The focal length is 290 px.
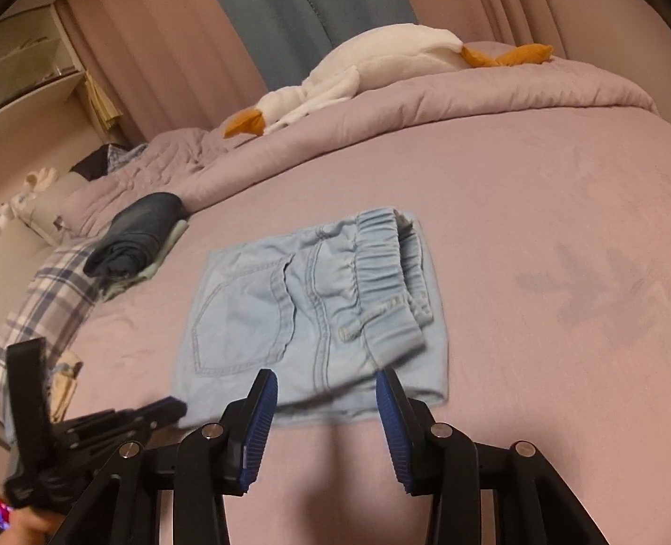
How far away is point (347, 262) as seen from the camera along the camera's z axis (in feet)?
0.563

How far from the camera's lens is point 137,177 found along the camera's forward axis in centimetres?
79.5

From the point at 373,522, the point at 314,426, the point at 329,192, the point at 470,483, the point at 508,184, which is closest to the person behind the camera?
the point at 470,483

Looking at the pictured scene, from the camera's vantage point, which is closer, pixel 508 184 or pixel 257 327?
pixel 257 327

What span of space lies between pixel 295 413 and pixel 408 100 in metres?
0.500

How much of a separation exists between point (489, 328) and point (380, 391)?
84mm

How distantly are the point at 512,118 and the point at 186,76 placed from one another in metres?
1.229

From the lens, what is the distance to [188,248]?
458 millimetres

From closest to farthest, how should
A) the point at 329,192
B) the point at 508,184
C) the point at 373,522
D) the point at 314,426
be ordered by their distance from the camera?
the point at 373,522 < the point at 314,426 < the point at 508,184 < the point at 329,192

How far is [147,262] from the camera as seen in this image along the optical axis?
1.519ft

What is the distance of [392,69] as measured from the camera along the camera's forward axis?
0.511 m

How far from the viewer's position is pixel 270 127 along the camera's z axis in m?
0.576

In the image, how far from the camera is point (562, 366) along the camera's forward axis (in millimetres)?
109

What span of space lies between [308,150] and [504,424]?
0.508 metres

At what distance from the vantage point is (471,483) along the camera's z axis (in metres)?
0.049

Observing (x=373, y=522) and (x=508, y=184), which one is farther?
(x=508, y=184)

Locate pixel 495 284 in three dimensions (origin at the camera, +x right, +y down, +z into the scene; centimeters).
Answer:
(10.2, 0.6, 16.6)

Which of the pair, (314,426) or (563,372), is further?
(314,426)

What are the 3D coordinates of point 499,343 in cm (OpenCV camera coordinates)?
(9.0, 3.6, 13.7)

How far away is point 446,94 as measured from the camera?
414 millimetres

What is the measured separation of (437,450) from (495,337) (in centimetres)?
9.8

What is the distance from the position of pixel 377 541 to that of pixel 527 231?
0.223 m

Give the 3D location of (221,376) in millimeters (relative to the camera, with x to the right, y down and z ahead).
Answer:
(-81, 72, 186)
